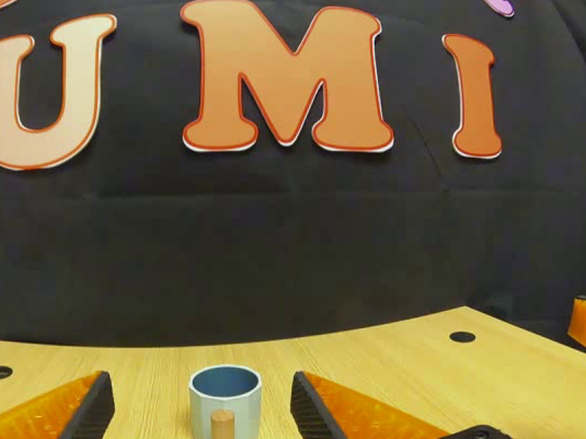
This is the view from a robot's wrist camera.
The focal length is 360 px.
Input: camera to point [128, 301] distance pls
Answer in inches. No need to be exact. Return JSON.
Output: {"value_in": 23}
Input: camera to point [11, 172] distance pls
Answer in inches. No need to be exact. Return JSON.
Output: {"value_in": 19}
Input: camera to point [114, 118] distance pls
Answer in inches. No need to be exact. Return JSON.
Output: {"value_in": 20}
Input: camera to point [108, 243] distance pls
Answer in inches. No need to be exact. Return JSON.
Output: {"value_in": 22}
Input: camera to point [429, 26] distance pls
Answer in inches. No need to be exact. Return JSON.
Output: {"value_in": 25}
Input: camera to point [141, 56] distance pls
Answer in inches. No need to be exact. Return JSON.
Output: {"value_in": 20}
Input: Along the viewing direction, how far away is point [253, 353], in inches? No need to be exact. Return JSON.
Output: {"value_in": 23}
